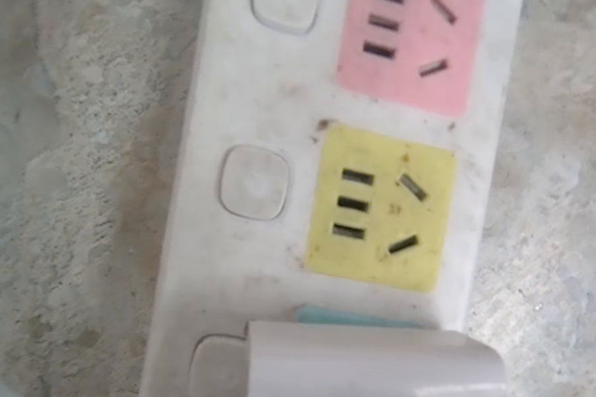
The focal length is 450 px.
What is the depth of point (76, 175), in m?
0.122
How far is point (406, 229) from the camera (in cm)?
10.8
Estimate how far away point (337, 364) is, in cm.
8.3
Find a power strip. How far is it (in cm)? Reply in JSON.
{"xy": [298, 115], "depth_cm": 10.3}
